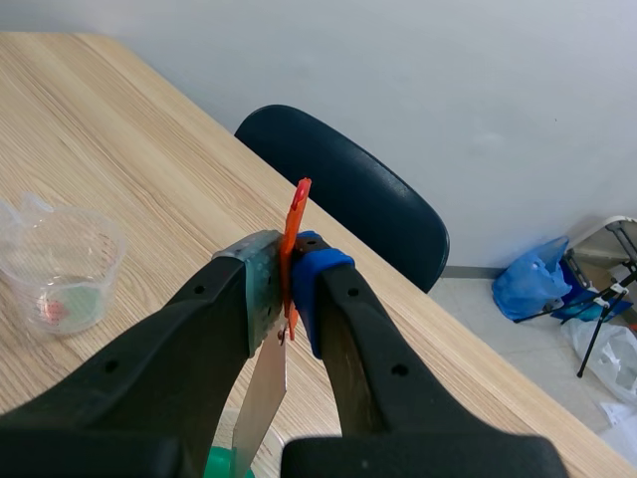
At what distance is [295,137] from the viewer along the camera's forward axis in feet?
2.256

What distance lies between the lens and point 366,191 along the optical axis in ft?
2.151

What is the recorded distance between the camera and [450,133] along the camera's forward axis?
1.217m

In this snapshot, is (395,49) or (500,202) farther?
(500,202)

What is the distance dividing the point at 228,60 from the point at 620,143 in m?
1.453

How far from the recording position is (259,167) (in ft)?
2.148

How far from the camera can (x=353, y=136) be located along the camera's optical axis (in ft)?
3.709

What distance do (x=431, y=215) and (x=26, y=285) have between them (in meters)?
0.518

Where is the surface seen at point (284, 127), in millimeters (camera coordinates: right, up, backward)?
(-71, 192, -690)

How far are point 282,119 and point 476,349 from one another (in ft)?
1.598

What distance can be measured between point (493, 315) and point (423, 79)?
1288 millimetres

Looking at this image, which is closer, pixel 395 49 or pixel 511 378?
pixel 511 378

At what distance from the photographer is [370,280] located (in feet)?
1.857

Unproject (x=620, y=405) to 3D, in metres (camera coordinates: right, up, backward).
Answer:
(1.364, -0.781, -1.771)

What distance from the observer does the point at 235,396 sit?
14.61 inches

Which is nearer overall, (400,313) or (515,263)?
(400,313)

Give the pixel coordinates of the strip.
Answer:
(262, 394)

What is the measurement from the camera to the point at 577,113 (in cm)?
128.2
